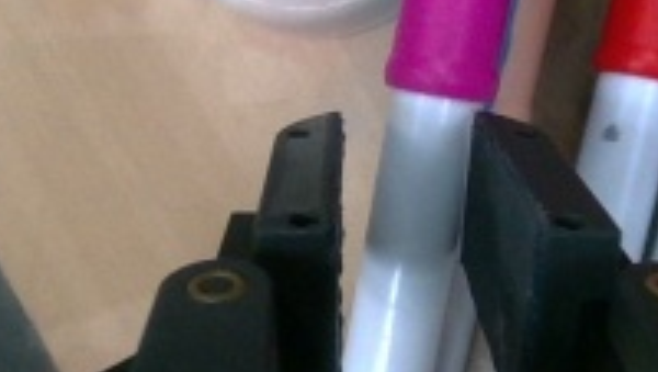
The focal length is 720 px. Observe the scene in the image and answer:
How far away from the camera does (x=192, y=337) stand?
0.217ft

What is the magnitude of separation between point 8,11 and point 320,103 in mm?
100

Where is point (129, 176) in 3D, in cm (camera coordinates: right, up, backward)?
(-5.2, 0.3, -18.8)

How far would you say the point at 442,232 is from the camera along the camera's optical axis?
0.11 m

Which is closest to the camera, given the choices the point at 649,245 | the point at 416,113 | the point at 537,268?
the point at 537,268

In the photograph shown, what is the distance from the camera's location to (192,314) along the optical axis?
70 mm

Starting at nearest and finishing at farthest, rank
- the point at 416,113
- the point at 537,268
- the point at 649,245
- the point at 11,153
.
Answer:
1. the point at 537,268
2. the point at 416,113
3. the point at 649,245
4. the point at 11,153

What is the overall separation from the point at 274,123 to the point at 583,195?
102mm

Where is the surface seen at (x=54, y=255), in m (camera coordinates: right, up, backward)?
(-0.076, -0.019, -0.199)

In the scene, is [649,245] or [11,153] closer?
[649,245]

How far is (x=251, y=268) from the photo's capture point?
76mm

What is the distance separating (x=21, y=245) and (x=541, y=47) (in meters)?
0.15

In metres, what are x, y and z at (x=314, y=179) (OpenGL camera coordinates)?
(-0.002, 0.001, -0.088)

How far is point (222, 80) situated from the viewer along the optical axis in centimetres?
17.6

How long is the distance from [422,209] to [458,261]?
1.8 cm

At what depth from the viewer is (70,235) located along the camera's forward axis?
0.20m

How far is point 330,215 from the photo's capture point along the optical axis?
80 mm

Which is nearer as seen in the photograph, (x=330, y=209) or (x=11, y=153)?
(x=330, y=209)

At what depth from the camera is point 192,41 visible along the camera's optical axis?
0.18 metres

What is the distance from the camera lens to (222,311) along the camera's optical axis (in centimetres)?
7.0

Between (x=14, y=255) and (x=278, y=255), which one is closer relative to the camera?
(x=278, y=255)

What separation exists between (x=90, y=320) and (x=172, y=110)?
0.06 m

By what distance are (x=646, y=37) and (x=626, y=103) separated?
0.01m
